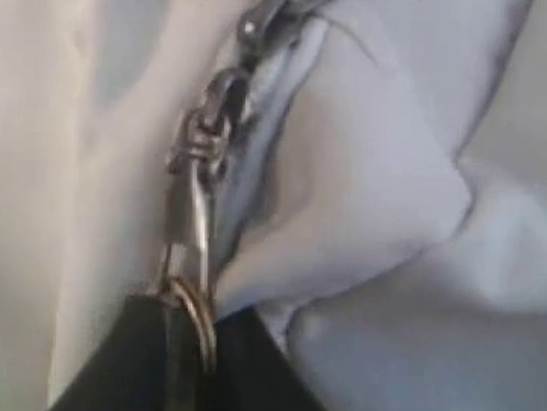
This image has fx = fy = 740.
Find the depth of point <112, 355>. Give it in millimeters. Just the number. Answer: 95
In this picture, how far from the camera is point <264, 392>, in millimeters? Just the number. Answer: 90
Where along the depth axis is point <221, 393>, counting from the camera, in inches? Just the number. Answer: 3.9
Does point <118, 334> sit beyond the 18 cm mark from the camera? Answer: No.
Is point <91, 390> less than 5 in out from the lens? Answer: Yes.
